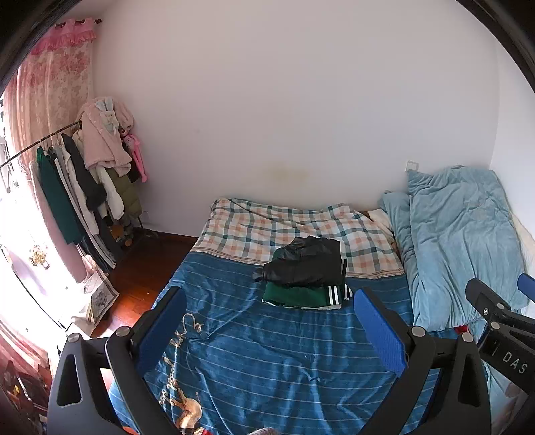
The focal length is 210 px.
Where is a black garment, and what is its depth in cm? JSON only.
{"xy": [311, 262], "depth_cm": 77.5}
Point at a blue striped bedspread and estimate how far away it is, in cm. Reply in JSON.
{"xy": [300, 372], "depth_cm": 57.7}
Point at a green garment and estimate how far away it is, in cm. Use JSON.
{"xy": [123, 184], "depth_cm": 122.7}
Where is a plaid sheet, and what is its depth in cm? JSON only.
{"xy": [246, 231], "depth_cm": 116.3}
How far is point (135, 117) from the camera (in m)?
1.202
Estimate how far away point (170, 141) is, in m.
1.295
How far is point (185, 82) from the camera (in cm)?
101.7
